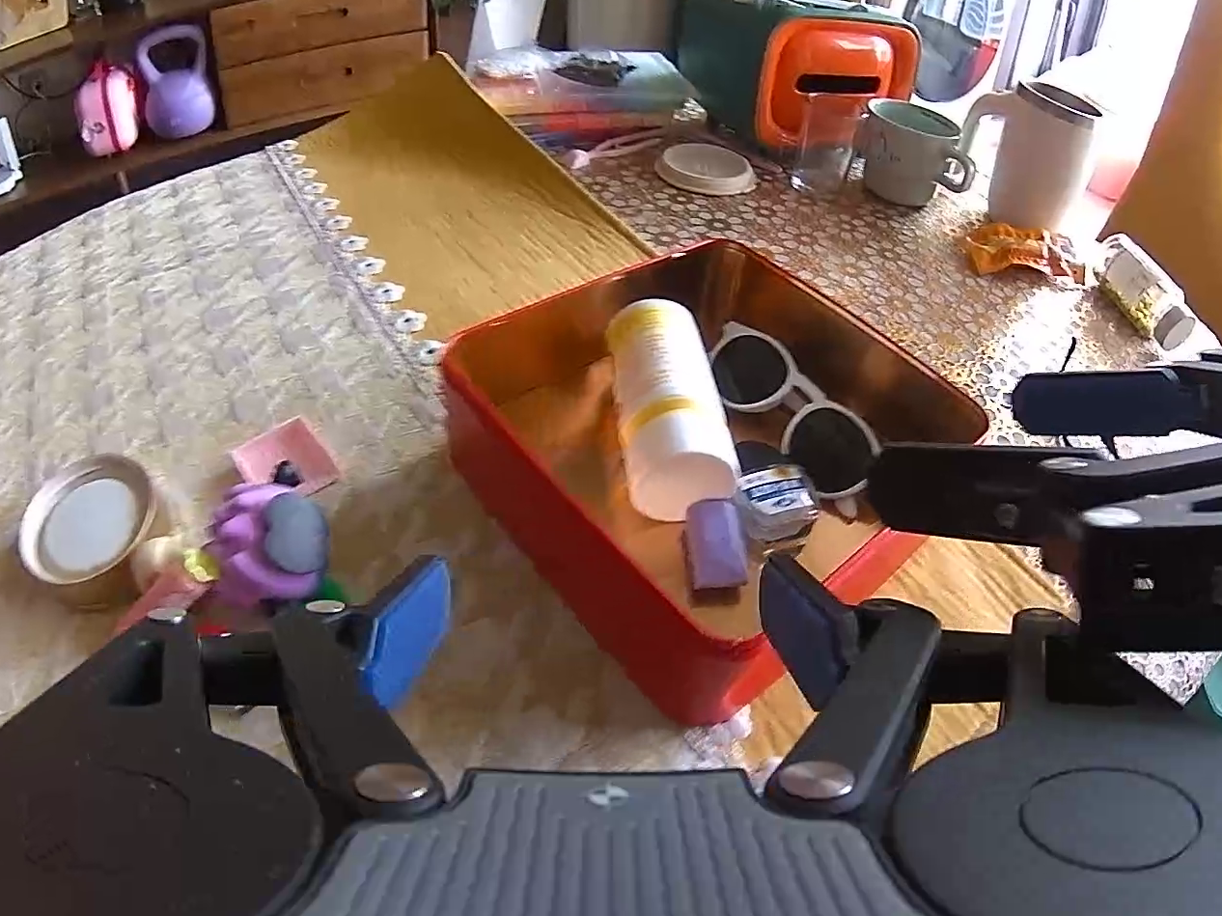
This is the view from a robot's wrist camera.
Operator: I'm curious how wide the purple block seen at column 715, row 552 is. Give it in cm. Answer in a sentence.
Robot: The span of the purple block seen at column 715, row 552 from edge to edge is 2.6 centimeters.
Operator: the depth at the round lid seen at column 88, row 528? Give it in cm. Answer in a sentence.
Robot: The round lid seen at column 88, row 528 appears at a camera distance of 26.1 centimeters.
Operator: Is the white bottle seen at column 672, row 420 or the purple toy seen at column 273, row 542 the nearer one? Answer in a sentence.
Robot: The white bottle seen at column 672, row 420 and the purple toy seen at column 273, row 542 differ in depth, and the closer of them is the purple toy.
Operator: Compare the depth of the small ink jar seen at column 775, row 507 and the cream cloth seen at column 83, row 352; which is closer to the camera? Answer in a sentence.
Robot: In the comparison between the small ink jar seen at column 775, row 507 and the cream cloth seen at column 83, row 352, the closer to the camera is the small ink jar.
